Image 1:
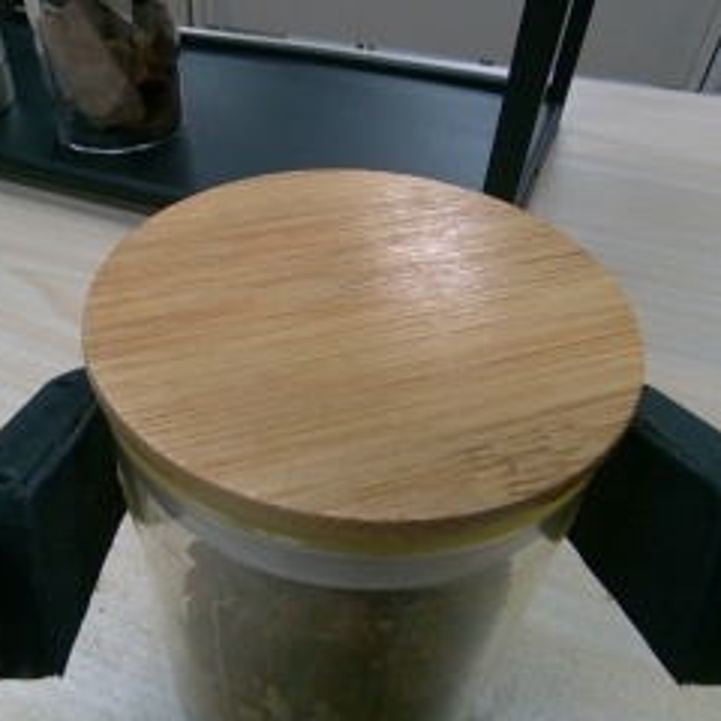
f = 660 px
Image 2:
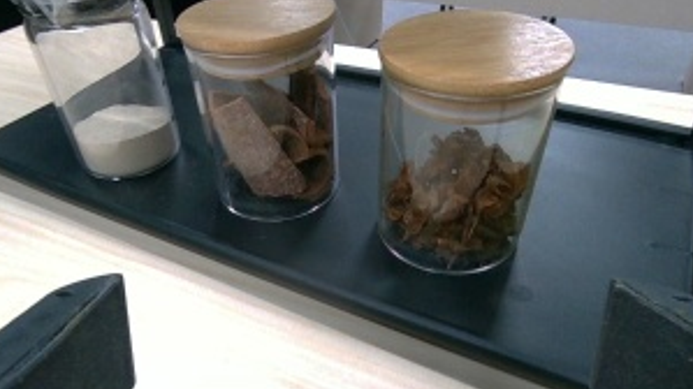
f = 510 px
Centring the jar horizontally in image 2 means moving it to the left.
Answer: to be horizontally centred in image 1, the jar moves right.
